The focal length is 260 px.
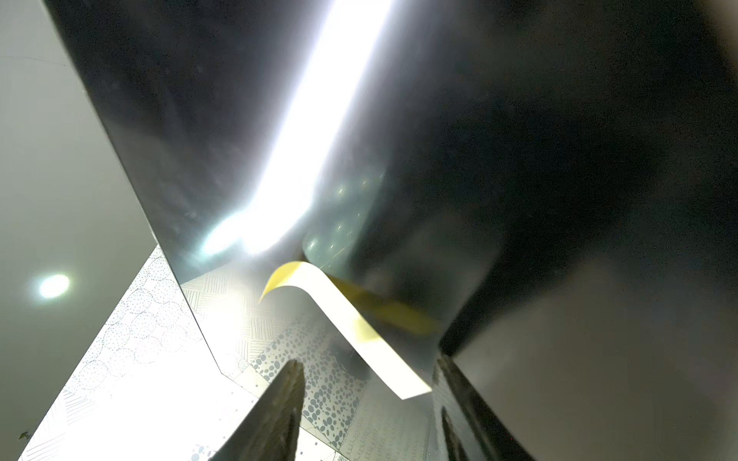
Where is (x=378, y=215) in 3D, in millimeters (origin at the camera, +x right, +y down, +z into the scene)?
(3, -3, 67)

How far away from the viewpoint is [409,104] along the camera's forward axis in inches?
1.93

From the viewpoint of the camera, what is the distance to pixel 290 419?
0.078 m

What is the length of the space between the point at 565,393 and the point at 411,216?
7.0 cm

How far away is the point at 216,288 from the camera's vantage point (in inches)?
6.18

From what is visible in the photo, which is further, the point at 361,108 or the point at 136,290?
the point at 136,290

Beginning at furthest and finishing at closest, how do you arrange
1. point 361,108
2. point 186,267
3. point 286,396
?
point 186,267
point 286,396
point 361,108

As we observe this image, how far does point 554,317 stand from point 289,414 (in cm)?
7.6

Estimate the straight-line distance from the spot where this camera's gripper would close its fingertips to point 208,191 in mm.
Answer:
87

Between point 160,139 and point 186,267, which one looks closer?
point 160,139

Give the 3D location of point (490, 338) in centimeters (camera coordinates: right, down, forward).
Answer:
(3.7, 3.0, 7.5)

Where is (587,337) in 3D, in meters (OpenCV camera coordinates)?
(0.052, 0.024, 0.061)

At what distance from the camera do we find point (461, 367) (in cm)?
8.9

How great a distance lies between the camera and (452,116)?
0.047 m

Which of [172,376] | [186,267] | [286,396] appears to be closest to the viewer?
[286,396]

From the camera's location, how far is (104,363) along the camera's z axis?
0.665m

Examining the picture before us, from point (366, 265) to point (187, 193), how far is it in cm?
7.9

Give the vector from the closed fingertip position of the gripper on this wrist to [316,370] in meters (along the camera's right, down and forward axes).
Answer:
(-0.032, 0.035, 0.070)

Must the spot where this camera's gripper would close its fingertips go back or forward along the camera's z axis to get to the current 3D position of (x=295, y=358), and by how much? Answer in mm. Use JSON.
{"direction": "forward", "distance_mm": 72}

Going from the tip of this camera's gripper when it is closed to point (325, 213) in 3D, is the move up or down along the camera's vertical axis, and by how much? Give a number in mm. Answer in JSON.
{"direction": "up", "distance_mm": 55}

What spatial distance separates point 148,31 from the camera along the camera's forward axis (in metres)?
0.063

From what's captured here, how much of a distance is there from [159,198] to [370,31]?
0.119 meters

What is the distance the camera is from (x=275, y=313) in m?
0.140

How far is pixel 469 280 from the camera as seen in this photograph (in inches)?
2.61

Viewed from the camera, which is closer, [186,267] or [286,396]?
[286,396]

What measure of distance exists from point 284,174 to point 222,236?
5.8cm

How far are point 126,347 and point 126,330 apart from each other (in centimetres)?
4.0
